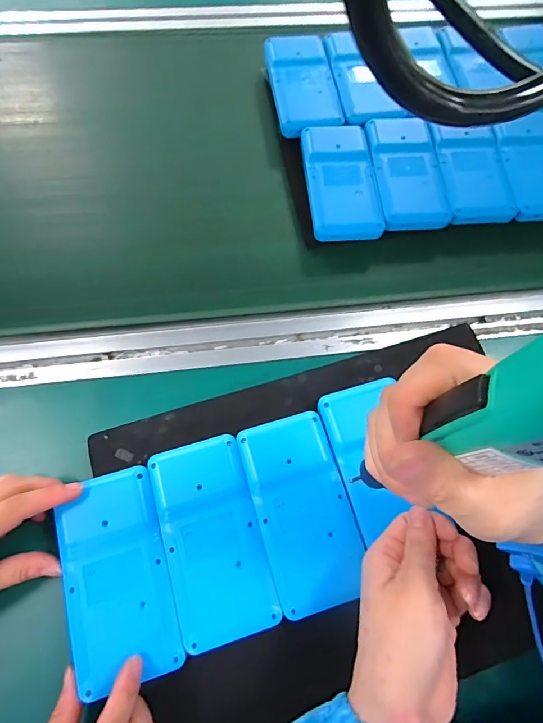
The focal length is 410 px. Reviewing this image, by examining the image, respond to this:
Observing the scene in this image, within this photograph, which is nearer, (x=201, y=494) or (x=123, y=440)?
(x=201, y=494)

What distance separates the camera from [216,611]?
0.290 m

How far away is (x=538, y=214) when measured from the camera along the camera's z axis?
1.413ft

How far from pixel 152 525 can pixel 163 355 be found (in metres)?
0.151

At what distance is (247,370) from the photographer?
0.382 meters

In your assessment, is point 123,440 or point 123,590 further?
point 123,440

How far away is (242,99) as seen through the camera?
49.7 cm

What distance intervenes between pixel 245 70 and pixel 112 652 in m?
0.597

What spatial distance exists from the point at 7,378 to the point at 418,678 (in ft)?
1.218

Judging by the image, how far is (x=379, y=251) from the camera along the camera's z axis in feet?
1.407

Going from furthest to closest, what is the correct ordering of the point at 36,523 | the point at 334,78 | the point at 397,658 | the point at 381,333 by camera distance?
the point at 334,78 → the point at 381,333 → the point at 36,523 → the point at 397,658

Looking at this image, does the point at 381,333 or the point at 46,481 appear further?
the point at 381,333

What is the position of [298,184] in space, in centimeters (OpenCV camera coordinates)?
(2.9, -19.2, 44.8)

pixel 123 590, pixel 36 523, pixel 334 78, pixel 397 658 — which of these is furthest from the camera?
pixel 334 78

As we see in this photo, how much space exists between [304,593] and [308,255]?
302 mm

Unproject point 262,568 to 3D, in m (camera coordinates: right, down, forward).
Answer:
(-0.006, 0.149, 0.299)

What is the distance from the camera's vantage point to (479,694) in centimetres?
30.2

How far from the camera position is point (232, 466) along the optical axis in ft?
1.044

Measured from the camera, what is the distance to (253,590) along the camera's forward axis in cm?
29.5

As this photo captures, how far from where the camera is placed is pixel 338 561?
301 mm

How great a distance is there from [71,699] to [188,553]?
0.109 meters

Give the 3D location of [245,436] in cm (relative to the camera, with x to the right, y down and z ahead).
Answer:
(-2.1, 5.9, 32.6)

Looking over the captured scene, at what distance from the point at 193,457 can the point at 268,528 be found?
7.7cm
